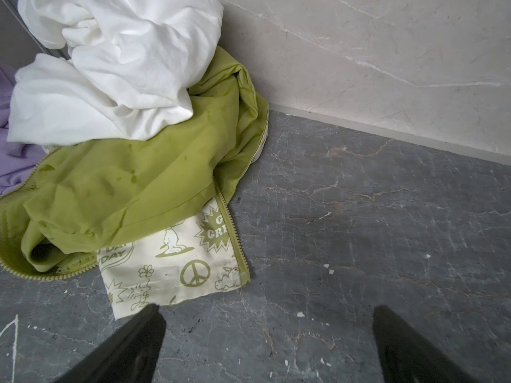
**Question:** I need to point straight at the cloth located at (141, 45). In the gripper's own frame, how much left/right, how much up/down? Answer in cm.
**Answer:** You'd move 11.1 cm to the left and 11.0 cm up.

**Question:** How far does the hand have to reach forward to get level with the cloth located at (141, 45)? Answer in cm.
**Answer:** Approximately 16.5 cm.

